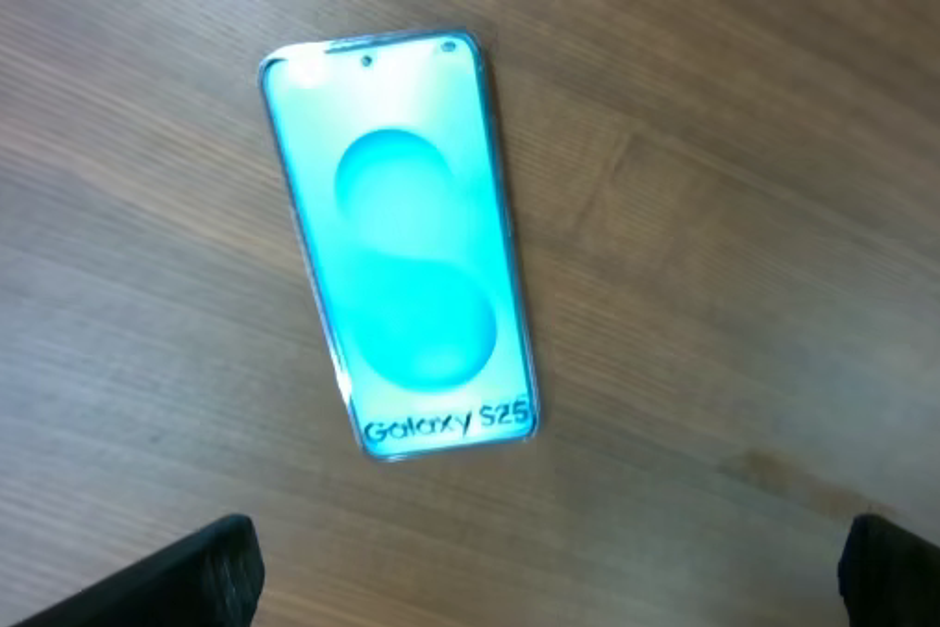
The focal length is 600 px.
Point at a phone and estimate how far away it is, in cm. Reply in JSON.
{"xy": [380, 104], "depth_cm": 19.0}
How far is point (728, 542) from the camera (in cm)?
27.0
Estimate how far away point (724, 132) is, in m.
0.209
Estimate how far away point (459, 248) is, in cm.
20.8
